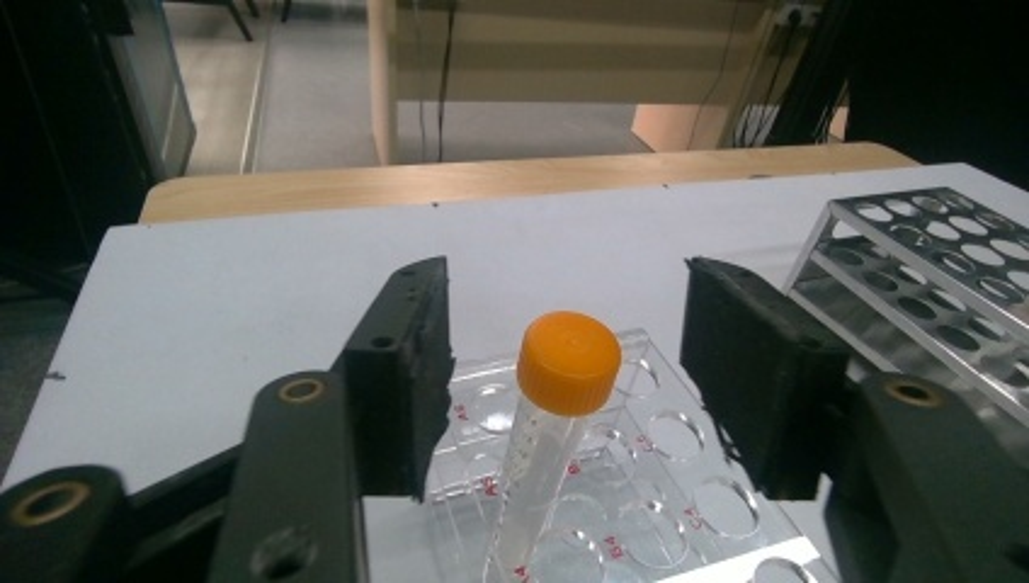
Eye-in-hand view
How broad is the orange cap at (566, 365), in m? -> 0.020 m, roughly.
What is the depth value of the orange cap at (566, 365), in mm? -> Roughly 104 mm.
